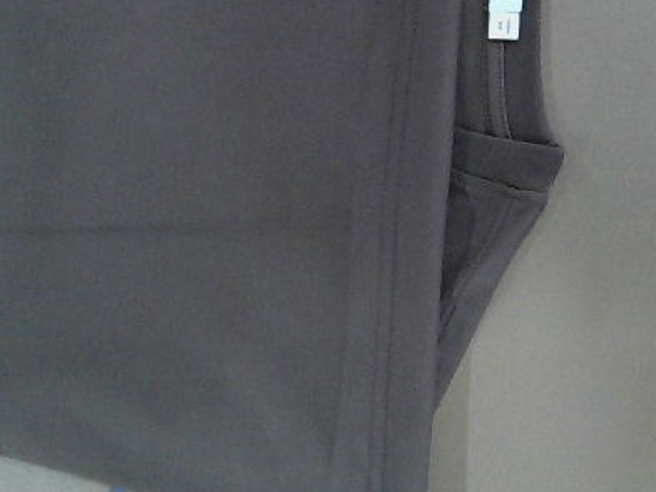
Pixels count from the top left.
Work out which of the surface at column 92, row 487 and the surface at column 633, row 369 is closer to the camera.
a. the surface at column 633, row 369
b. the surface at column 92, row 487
a

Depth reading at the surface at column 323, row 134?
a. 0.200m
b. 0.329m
b

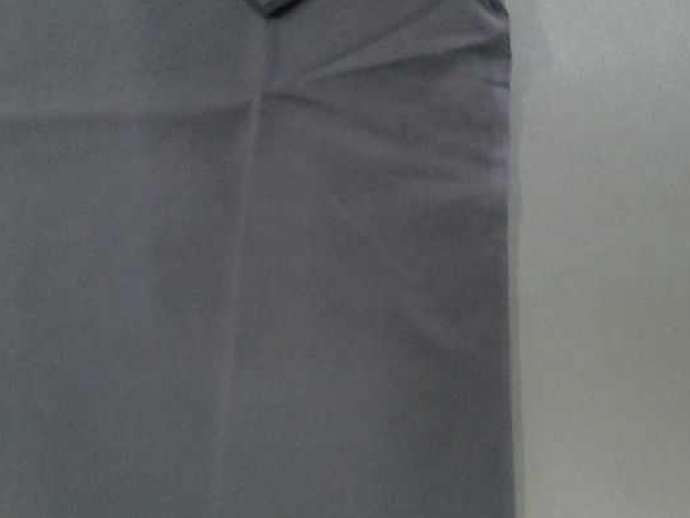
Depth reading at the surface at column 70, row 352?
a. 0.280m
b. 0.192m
a

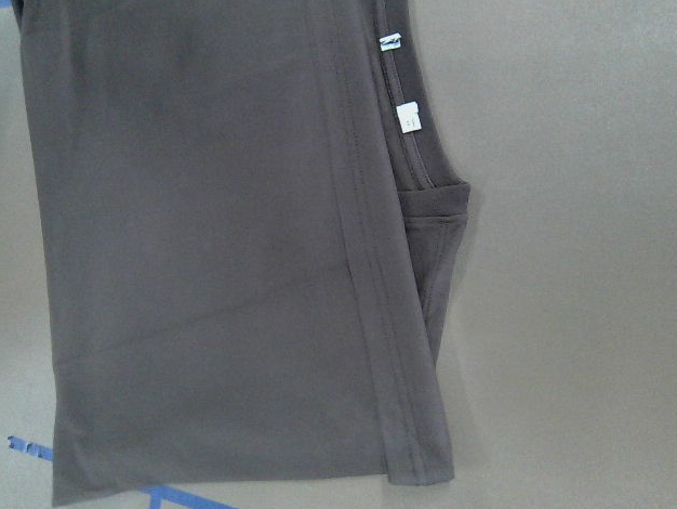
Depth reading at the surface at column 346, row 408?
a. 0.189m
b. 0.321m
b

